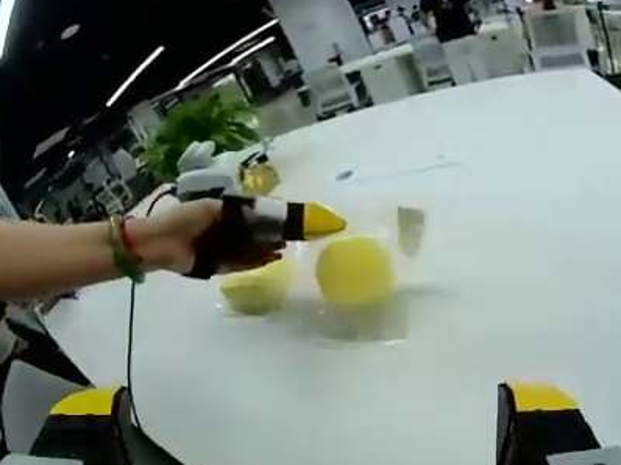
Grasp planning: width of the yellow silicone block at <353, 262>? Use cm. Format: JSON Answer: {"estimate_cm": 8.2}
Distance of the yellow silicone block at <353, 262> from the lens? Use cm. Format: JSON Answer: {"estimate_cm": 34.2}
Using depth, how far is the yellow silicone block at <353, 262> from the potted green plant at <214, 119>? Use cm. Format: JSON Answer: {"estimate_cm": 71.3}
